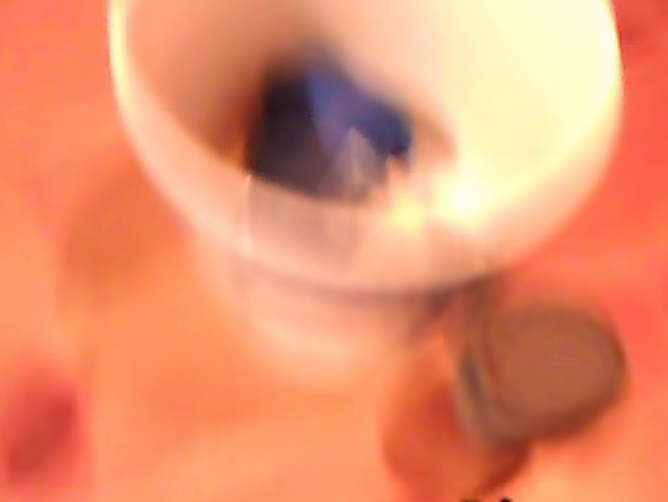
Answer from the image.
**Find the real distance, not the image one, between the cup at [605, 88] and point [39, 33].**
15.7 centimeters

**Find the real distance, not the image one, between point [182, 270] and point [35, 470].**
5.5 centimeters

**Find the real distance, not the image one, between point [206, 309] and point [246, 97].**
5.1 centimeters

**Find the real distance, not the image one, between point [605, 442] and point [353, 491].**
6.2 centimeters

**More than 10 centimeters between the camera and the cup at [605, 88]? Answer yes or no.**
yes

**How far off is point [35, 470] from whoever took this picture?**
19.6 centimeters

